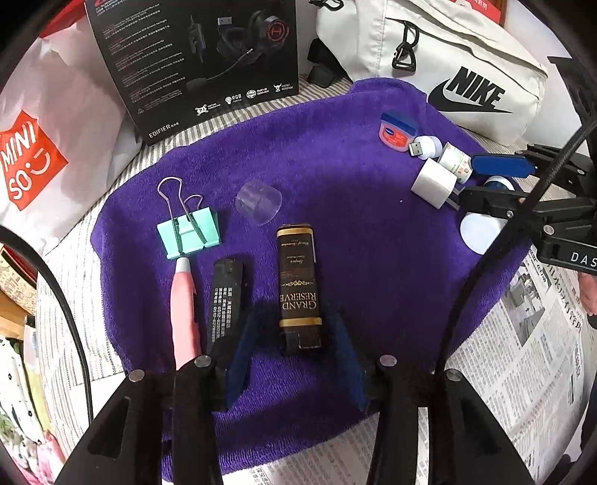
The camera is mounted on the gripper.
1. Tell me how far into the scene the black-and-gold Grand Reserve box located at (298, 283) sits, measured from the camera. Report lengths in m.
0.127 metres from the camera.
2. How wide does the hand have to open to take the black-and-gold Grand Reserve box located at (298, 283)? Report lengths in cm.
2.2 centimetres, roughly.
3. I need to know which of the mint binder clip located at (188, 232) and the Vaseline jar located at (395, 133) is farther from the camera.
The Vaseline jar is the farther one.
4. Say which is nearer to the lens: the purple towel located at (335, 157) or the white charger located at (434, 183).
Closer: the white charger
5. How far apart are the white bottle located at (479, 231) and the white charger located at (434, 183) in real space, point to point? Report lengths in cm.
Around 4.9 centimetres.
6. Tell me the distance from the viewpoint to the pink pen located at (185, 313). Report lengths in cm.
It's about 12.1 centimetres away.
